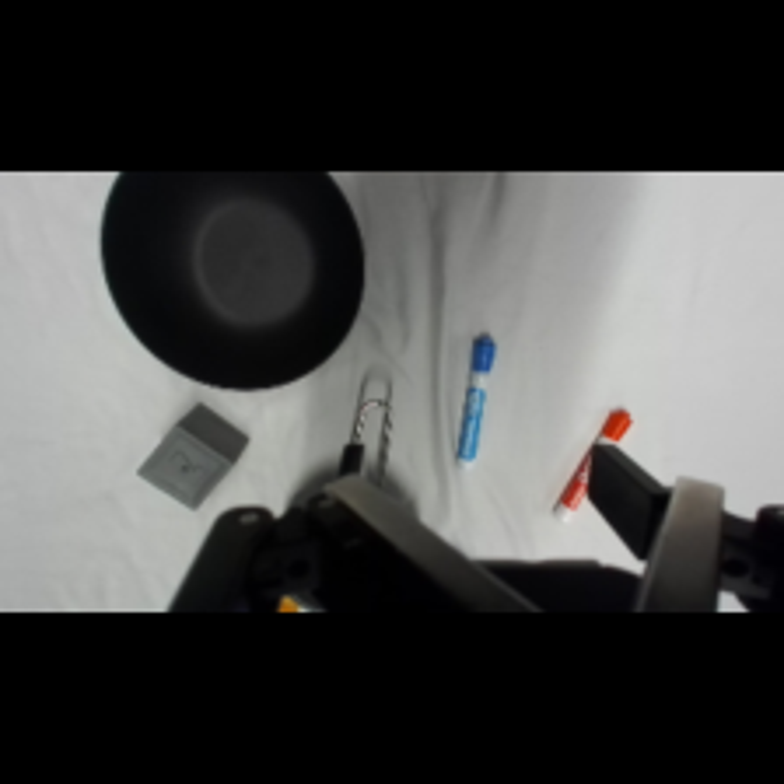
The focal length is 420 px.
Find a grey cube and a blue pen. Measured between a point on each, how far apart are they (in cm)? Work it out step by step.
Grey cube: at (197, 456), depth ~ 34.4 cm
Blue pen: at (484, 351), depth ~ 38.0 cm
Difference in the image plane ~ 25.7 cm
Depth difference = 38.0 - 34.4 = 3.6 cm
Distance = sqrt(difference in the image plane**2 + depth difference**2) = sqrt(25.7**2 + 3.6**2) = 26.0 cm
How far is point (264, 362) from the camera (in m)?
0.340
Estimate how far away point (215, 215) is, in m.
0.334
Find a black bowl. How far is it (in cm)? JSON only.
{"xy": [229, 278], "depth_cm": 34.8}
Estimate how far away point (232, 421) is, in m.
0.388
